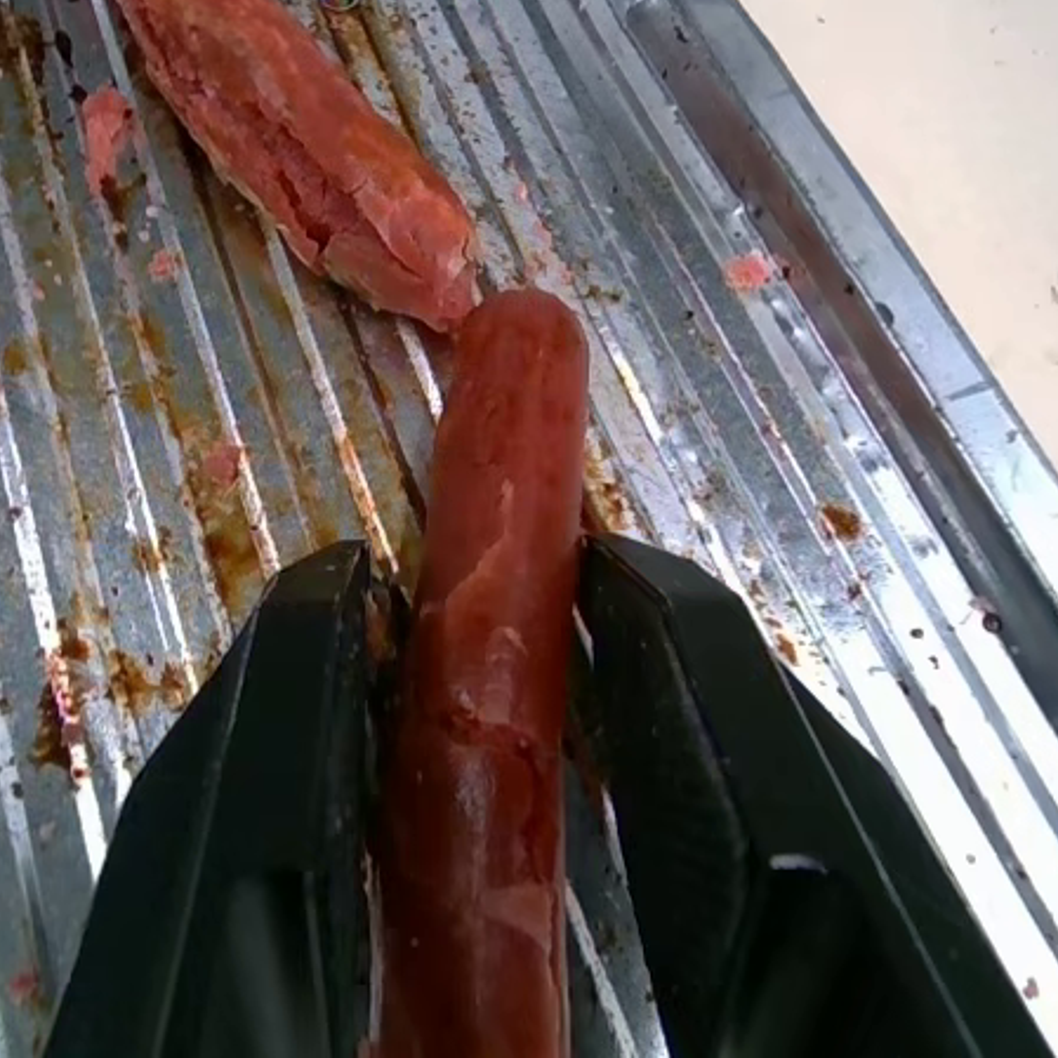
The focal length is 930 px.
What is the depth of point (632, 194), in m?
0.143
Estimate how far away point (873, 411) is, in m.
0.128
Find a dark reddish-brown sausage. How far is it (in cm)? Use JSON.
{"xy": [491, 543], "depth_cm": 9.9}
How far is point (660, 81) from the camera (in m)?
0.150
